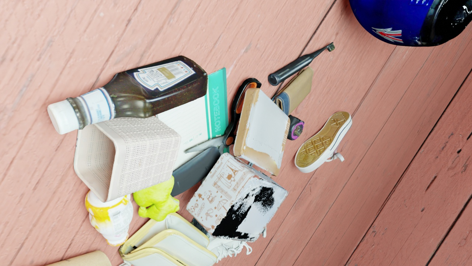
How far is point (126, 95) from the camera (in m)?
0.407
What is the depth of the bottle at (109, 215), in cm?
51.4
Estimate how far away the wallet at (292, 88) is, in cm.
75.5
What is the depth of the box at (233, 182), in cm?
64.3
